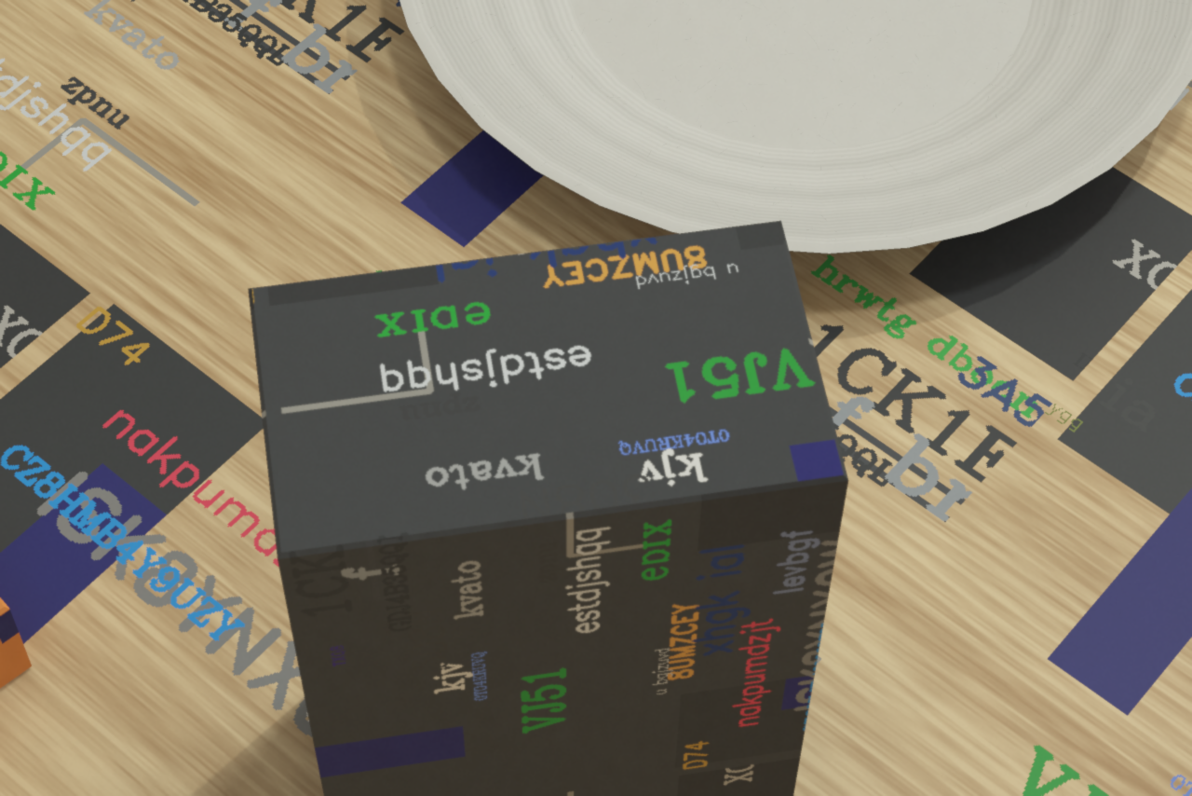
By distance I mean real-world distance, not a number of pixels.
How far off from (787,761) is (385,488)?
5.48 inches

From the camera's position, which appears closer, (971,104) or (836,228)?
(836,228)

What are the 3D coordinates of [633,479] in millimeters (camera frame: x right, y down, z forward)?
(7, 14, 439)

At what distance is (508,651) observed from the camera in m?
0.47

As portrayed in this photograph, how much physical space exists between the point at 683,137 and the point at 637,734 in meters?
0.22

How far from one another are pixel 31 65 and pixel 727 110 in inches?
7.71

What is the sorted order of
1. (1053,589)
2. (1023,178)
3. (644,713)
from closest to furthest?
1. (644,713)
2. (1053,589)
3. (1023,178)

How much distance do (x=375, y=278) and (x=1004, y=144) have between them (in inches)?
10.35

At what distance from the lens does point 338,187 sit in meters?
0.68

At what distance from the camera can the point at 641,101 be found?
2.264 feet

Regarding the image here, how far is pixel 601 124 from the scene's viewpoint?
2.223 feet

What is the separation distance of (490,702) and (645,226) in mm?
214

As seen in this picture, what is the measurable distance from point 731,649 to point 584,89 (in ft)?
0.80

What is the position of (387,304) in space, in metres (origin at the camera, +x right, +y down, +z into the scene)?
(-0.038, -0.017, 0.460)

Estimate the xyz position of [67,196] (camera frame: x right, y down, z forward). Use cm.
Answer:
(-14.3, -5.5, 67.6)

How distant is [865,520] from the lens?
62.2 cm

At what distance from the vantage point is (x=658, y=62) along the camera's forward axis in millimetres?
699

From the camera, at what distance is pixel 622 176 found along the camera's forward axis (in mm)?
659

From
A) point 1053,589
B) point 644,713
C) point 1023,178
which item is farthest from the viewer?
point 1023,178

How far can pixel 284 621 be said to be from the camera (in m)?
0.60

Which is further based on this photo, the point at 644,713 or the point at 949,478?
the point at 949,478

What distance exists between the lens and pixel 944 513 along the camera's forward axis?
62.3 cm
